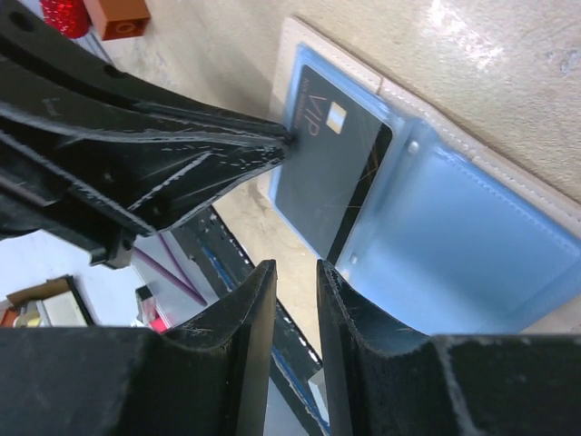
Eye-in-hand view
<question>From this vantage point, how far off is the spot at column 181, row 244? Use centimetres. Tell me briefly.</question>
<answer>I'd estimate 41.6 cm.</answer>
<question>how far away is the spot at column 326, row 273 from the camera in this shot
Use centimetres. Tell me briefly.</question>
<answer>The camera is 12.2 cm from the spot at column 326, row 273.</answer>
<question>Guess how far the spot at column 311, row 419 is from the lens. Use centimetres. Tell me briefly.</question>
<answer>Close to 32.0 cm.</answer>
